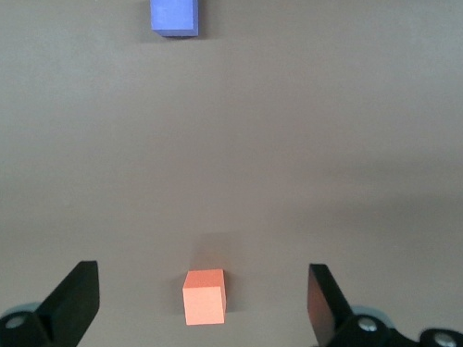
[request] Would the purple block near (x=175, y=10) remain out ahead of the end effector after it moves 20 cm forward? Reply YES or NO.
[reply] YES
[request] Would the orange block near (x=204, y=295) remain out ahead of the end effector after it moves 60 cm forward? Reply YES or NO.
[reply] NO
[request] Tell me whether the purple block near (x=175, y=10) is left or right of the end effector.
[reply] Left, judging by the image.
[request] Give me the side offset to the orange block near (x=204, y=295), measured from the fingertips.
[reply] Maybe 1.1 in to the left.
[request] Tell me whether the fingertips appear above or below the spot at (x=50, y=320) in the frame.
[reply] The fingertips appear above the spot at (x=50, y=320) in the frame.
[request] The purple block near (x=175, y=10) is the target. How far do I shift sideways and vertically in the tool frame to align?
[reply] You'd move 2.5 in to the left and 7.9 in up.
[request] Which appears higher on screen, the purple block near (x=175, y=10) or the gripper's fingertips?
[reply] In the camera image, the purple block near (x=175, y=10) appears higher than the gripper's fingertips.
